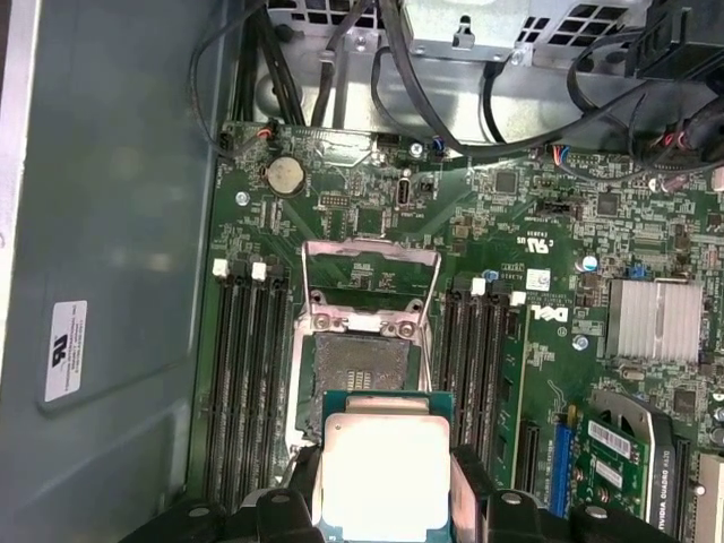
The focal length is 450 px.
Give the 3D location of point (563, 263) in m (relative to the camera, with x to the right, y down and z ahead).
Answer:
(0.114, -0.007, 0.250)

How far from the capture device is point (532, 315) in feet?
0.817

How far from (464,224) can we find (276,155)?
11.2 cm

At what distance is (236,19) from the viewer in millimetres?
233

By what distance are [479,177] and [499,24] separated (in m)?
0.092

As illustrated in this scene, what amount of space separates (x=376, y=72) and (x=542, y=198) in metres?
0.120

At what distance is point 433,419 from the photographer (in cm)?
15.0

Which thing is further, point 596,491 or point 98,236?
point 596,491

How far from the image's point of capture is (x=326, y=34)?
269 millimetres

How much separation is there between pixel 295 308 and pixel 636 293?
184mm

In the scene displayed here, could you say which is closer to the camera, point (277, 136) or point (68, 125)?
point (68, 125)

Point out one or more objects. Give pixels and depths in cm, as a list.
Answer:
- raised load plate [371,272]: 25.0 cm

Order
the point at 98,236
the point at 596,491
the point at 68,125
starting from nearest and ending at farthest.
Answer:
the point at 68,125, the point at 98,236, the point at 596,491

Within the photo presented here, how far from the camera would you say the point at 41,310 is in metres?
0.127

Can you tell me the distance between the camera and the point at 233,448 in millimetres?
246

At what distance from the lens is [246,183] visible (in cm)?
25.2

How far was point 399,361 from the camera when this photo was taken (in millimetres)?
245

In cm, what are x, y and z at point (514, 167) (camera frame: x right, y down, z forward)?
(8.7, -6.1, 25.2)
